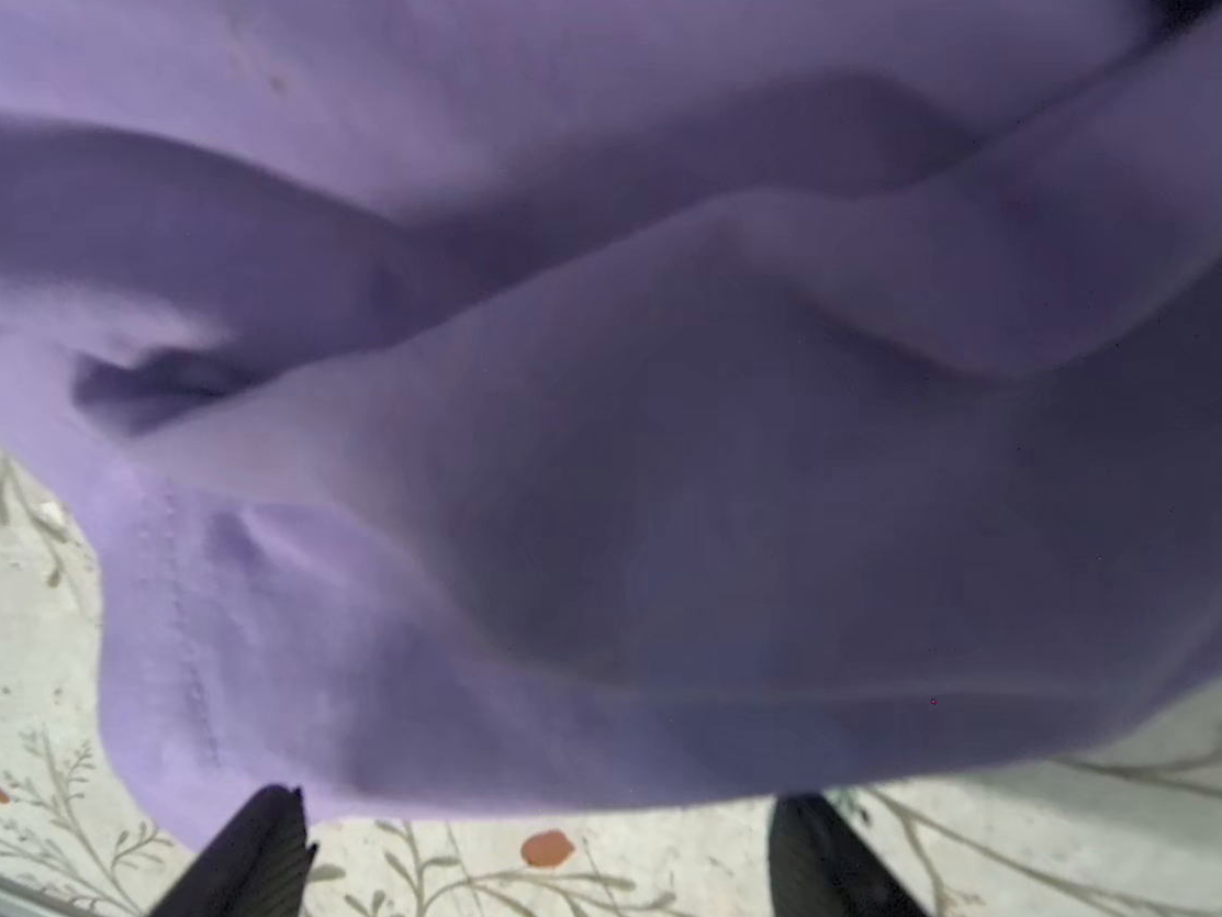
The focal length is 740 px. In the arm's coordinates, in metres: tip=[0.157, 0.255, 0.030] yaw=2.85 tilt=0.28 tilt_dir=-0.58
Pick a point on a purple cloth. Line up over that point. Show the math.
Purple cloth: pixel (435, 223)
Spot straight below the gripper: (551, 770)
Gap right in the image ~ -0.015 m
Gap up in the image ~ 0.068 m
Image right, in the arm's axes = (cos(yaw), sin(yaw)) = (cos(2.85), sin(2.85)) = (-0.958, 0.287)
Image up, in the arm's axes = (-sin(yaw), cos(yaw)) = (-0.287, -0.958)
Move = gap right * image right + gap up * image up = -0.015 * (-0.958, 0.287) + 0.068 * (-0.287, -0.958) = (-0.005, -0.069) m
Target = tip + move = (0.157, 0.255) + (-0.005, -0.069) = (0.152, 0.186) m
Distance to move = sqrt((-0.005)**2 + (-0.069)**2) = 0.069 m
Lined up to begin with (within 0.02 m)? 0.069 >= 0.02, so no
